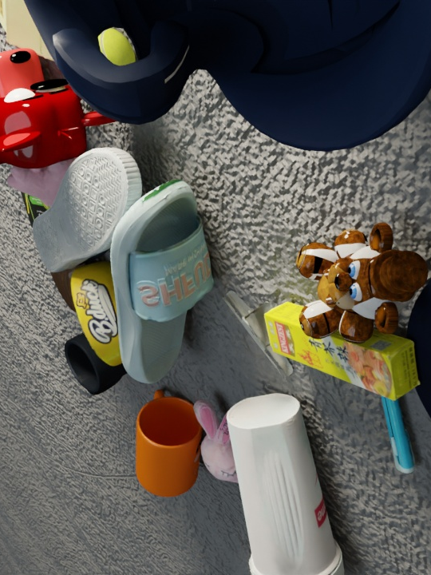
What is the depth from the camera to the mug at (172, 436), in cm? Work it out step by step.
Opposite edges: (162, 389), (162, 497)
Real size across the line of sight: about 13.1 cm
Apparent size = 497 - 389 = 108 px
Focal length: about 730 px
Distance from the camera = focal length * real size / apparent size = 730 * 13.1 / 108 = 88.5 cm
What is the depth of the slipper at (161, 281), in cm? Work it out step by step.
Opposite edges: (151, 190), (170, 370)
Real size across the line of sight: about 17.7 cm
Apparent size = sqrt((170 - 151)^2 + (370 - 190)^2) = 181 px
Distance from the camera = focal length * real size / apparent size = 730 * 17.7 / 181 = 71.4 cm
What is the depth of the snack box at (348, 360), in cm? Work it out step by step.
Opposite edges: (264, 315), (418, 377)
Real size across the line of sight: about 13.7 cm
Apparent size = sqrt((418 - 264)^2 + (377 - 315)^2) = 166 px
Distance from the camera = focal length * real size / apparent size = 730 * 13.7 / 166 = 60.2 cm
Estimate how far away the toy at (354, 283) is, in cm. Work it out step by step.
Opposite edges: (298, 269), (428, 269)
Real size across the line of sight: about 9.5 cm
Apparent size = 428 - 298 = 130 px
Distance from the camera = focal length * real size / apparent size = 730 * 9.5 / 130 = 53.3 cm
